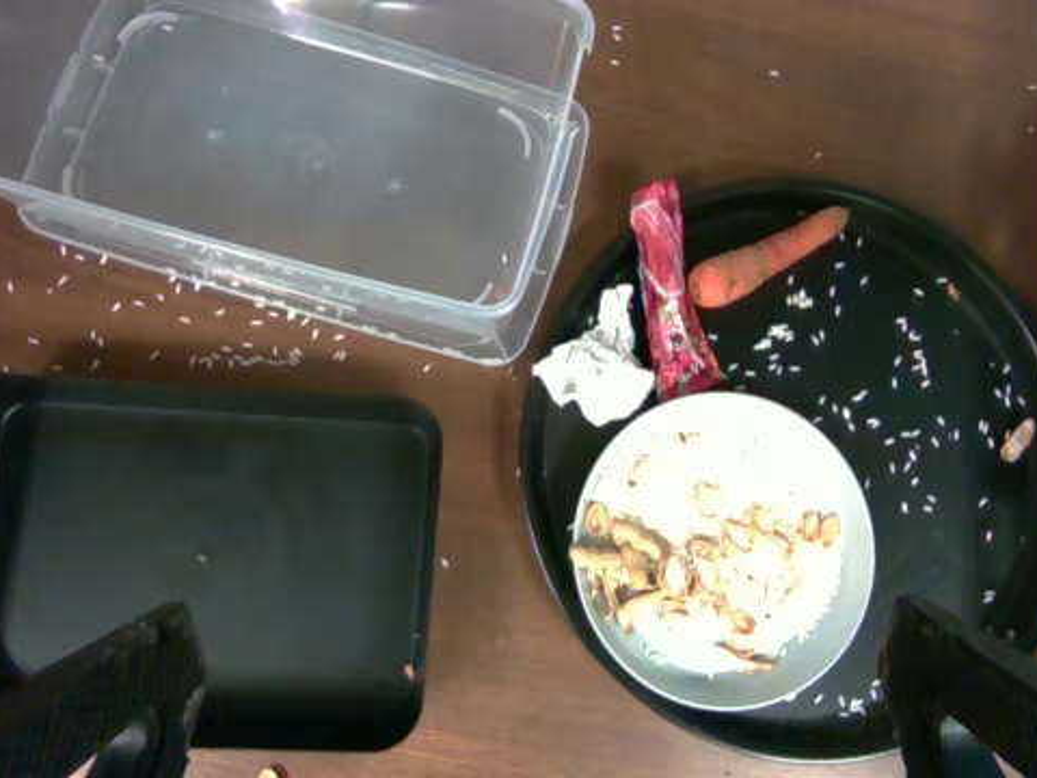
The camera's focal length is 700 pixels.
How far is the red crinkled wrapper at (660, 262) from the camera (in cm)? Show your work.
Actual span ≈ 13.0 cm
Endpoints: (642, 189), (693, 393)
Span in pixels = √((693 - 642)² + (393 - 189)²) = 210 px
Distance from the camera = focal length × actual span / span in pixels = 700 × 13.0 / 210 = 43.3 cm
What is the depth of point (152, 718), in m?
0.084
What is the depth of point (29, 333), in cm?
41.6
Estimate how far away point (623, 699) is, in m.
0.420
